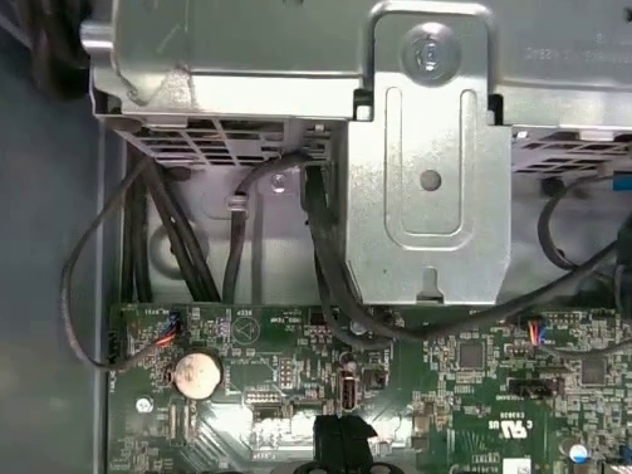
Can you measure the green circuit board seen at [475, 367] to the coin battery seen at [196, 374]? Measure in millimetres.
125 mm.
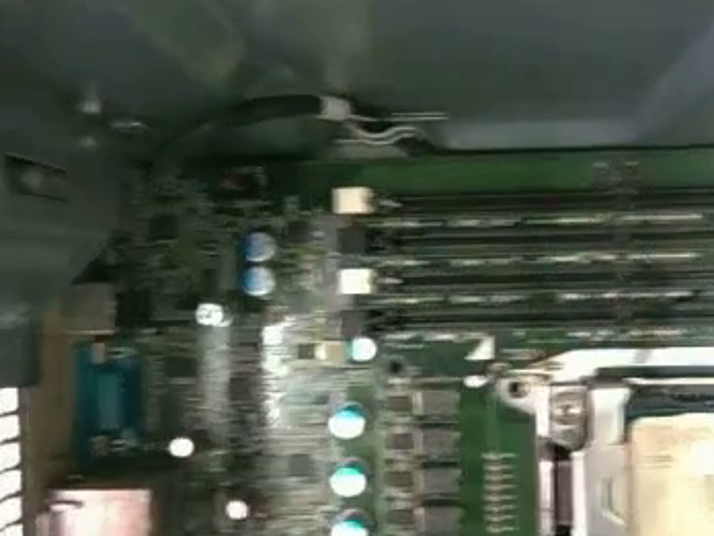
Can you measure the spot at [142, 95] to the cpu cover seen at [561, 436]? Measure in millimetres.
132 mm.
